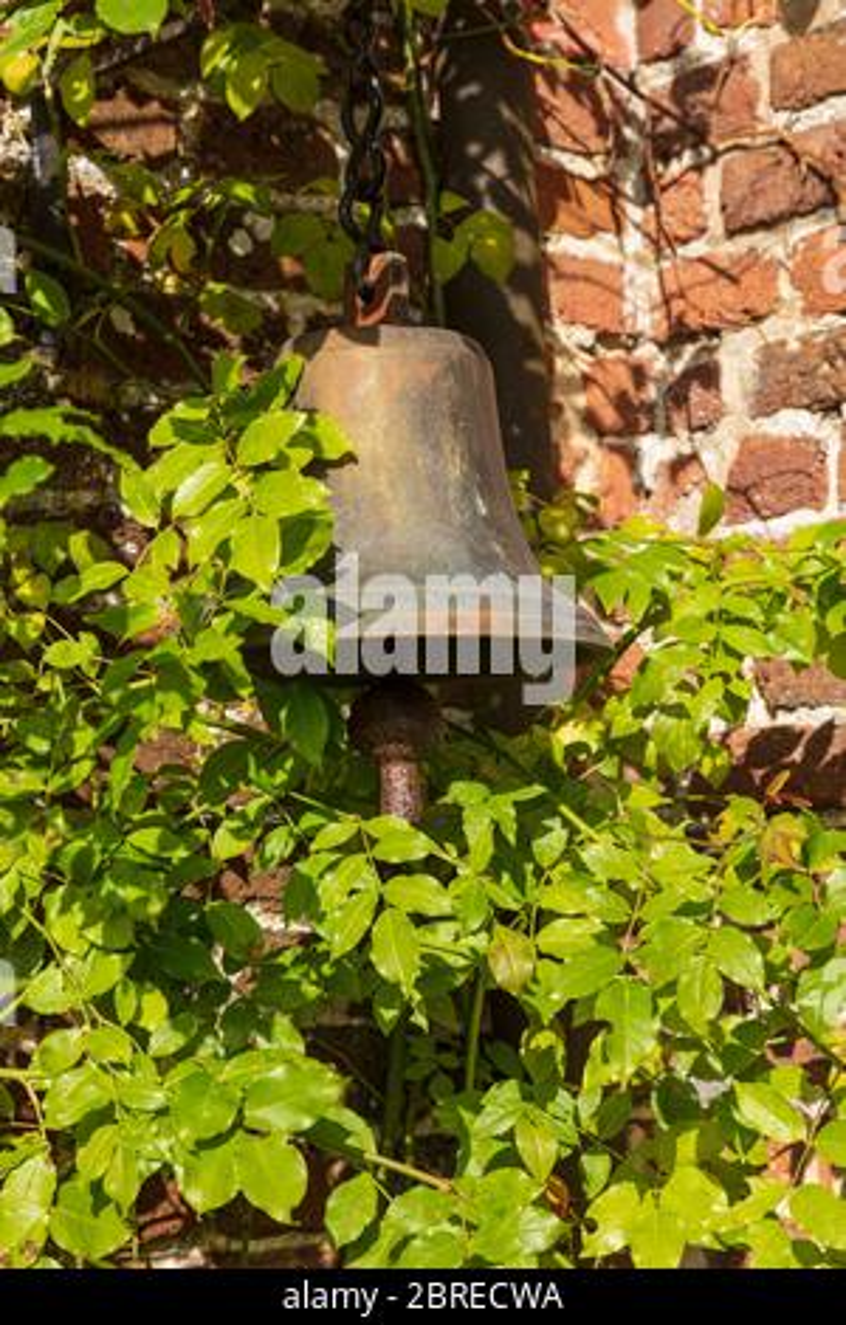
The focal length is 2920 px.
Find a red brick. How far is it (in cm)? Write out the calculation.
Position in the image: (714, 294)
Edges: (658, 311), (776, 277)
Apparent size = √((776 - 658)² + (311 - 277)²) = 123 px
Actual size ≈ 10.6 cm
Distance from the camera = focal length × actual size / apparent size = 2920 × 10.6 / 123 = 251.6 cm
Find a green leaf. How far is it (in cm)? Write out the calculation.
Position in the image: (627, 1024)
Edges: (624, 979), (630, 1075)
Apparent size = √((630 - 624)² + (1075 - 979)²) = 96 px
Actual size ≈ 6.2 cm
Distance from the camera = focal length × actual size / apparent size = 2920 × 6.2 / 96 = 188.6 cm
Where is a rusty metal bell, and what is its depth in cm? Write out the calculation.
Position in the image: (427, 475)
Edges: (353, 328), (517, 669)
Apparent size = √((517 - 353)² + (669 - 328)²) = 378 px
Actual size ≈ 25.3 cm
Distance from the camera = focal length × actual size / apparent size = 2920 × 25.3 / 378 = 195.4 cm
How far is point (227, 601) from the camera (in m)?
1.837
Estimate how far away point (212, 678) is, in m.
1.914
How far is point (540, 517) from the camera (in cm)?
231.4
